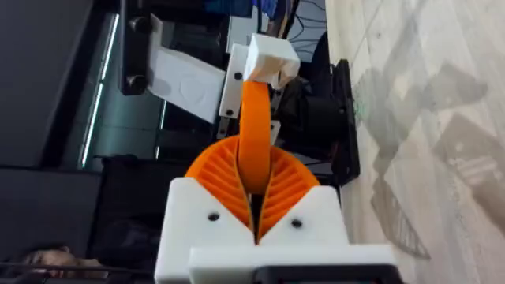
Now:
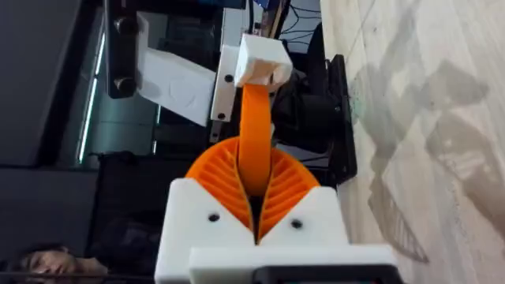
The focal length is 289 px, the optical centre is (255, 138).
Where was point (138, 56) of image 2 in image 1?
[151, 54]
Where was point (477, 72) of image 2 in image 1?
[477, 72]
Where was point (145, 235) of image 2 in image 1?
[146, 237]
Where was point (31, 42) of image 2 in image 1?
[40, 46]
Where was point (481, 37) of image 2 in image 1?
[481, 39]
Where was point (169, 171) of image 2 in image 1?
[170, 175]
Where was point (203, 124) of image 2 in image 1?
[211, 121]
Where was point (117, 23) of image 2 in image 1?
[132, 22]
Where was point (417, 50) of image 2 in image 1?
[419, 53]
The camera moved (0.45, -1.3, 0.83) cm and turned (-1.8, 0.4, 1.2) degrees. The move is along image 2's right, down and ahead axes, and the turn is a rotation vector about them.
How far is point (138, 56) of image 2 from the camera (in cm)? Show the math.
Match in image 1: (151, 54)
Lens distortion: small
With the camera's turn undone = (151, 54) rotated by (1.8, -0.4, -1.2) degrees = (146, 46)
Disparity in y = 46 - 56 = -10 px
Pixels from centre = 46 - 138 = -92 px
Depth = (focal length * move down - pixels from centre * move ahead) / disparity = (289 * (-1.3) - (-92) * 0.83) / (-10) = (-375.7 - (-76.36)) / (-10) = -299.34 / (-10) = 29.9 cm
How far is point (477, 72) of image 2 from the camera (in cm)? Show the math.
Match in image 1: (477, 72)
Lens distortion: small
With the camera's turn undone = (477, 72) rotated by (1.8, -0.4, -1.2) degrees = (474, 58)
Disparity in y = 58 - 72 = -14 px
Pixels from centre = 58 - 138 = -80 px
Depth = (focal length * move down - pixels from centre * move ahead) / disparity = (289 * (-1.3) - (-80) * 0.83) / (-14) = (-375.7 - (-66.4)) / (-14) = -309.3 / (-14) = 22.1 cm
